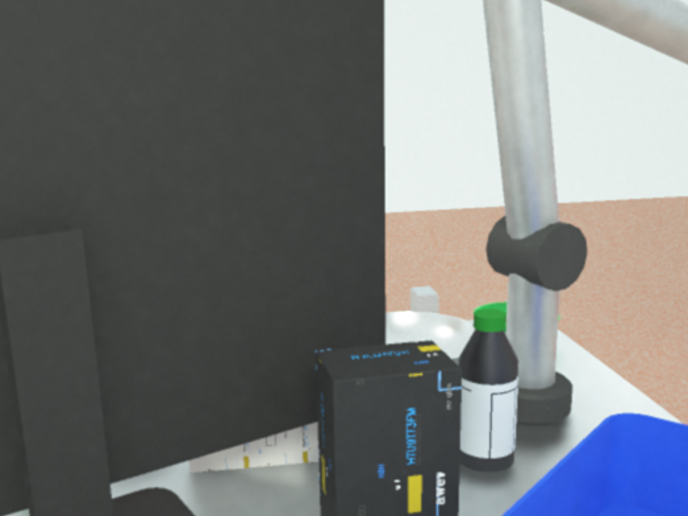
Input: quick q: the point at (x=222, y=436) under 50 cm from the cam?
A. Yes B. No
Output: B. No
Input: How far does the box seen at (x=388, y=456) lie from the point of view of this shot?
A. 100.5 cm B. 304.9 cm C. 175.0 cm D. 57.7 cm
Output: D. 57.7 cm
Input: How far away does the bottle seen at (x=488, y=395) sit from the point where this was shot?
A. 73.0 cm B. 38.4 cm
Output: A. 73.0 cm
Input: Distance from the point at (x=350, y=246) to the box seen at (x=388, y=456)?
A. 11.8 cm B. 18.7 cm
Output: B. 18.7 cm
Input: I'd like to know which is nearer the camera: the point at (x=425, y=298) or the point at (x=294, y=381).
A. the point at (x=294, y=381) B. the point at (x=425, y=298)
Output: A. the point at (x=294, y=381)
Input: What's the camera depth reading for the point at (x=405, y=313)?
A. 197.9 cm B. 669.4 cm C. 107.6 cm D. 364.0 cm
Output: C. 107.6 cm
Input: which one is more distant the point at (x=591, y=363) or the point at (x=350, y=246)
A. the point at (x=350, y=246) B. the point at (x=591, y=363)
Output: B. the point at (x=591, y=363)
